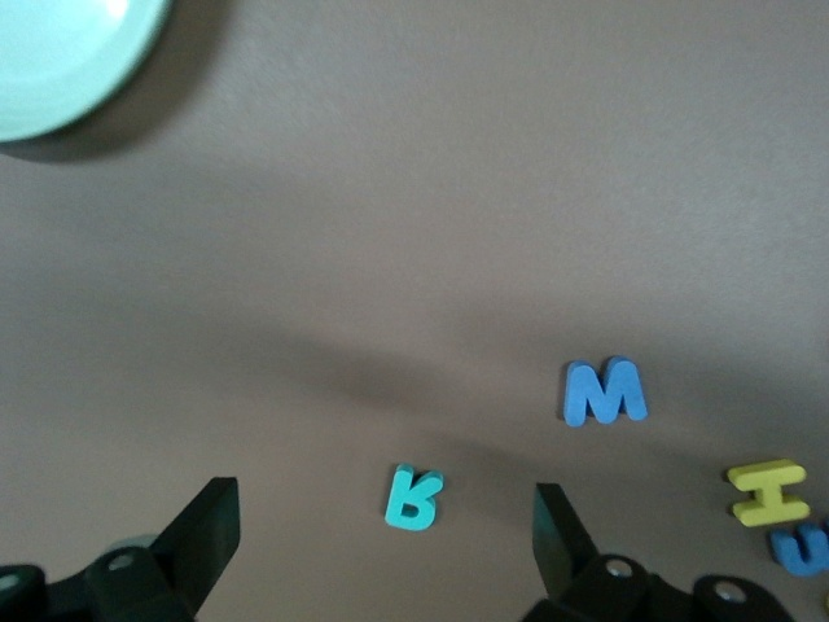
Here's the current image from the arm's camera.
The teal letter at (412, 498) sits 10 in from the camera.
